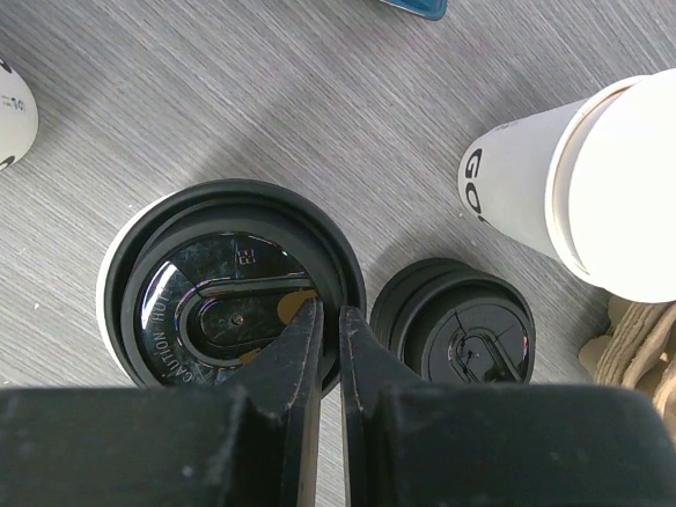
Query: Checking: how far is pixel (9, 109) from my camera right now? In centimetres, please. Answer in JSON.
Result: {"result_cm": 20}
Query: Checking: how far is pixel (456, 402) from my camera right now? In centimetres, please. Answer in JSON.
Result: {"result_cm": 3}
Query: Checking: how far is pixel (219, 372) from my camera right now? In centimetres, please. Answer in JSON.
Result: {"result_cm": 15}
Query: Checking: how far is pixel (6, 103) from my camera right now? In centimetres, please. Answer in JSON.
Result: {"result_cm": 20}
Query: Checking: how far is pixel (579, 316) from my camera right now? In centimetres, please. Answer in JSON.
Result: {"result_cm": 33}
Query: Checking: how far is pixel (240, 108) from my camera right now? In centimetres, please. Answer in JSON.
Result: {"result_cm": 25}
